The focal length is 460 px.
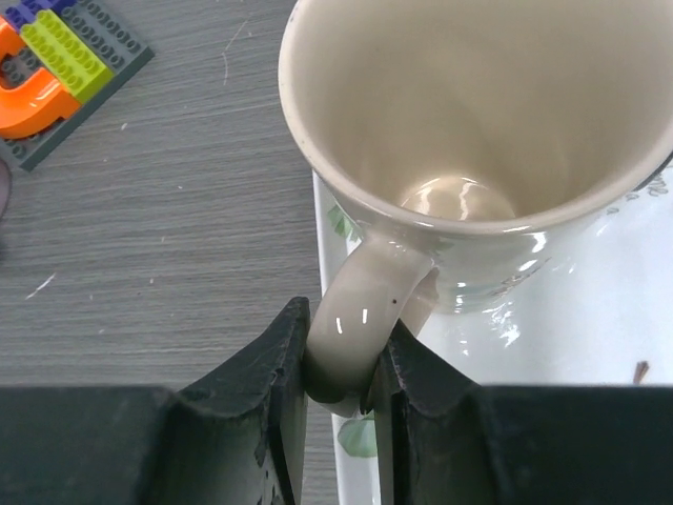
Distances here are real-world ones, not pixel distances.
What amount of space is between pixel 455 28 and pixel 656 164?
79mm

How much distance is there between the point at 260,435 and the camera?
65mm

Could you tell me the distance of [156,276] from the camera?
0.915 feet

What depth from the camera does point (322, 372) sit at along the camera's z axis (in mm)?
110

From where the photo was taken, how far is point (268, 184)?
0.28 m

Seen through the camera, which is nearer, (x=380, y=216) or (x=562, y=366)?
(x=380, y=216)

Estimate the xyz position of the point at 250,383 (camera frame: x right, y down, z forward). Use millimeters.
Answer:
(-15, 23, 81)

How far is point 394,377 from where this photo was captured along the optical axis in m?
0.09

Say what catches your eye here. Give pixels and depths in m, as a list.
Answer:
- cream mug [488,137]: 0.171 m

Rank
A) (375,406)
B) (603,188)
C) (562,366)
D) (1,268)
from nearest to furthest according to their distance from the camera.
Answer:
(603,188) → (375,406) → (562,366) → (1,268)

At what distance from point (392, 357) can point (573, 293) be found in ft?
0.49

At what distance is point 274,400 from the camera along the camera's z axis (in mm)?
77

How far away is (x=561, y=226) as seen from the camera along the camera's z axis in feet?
0.29

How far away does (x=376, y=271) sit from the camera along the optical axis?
108 millimetres

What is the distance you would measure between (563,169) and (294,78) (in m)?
0.09

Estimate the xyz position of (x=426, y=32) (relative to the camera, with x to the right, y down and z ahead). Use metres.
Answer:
(0.028, -0.068, 0.141)

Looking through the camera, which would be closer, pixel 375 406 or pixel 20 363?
pixel 375 406

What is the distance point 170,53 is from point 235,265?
0.595ft
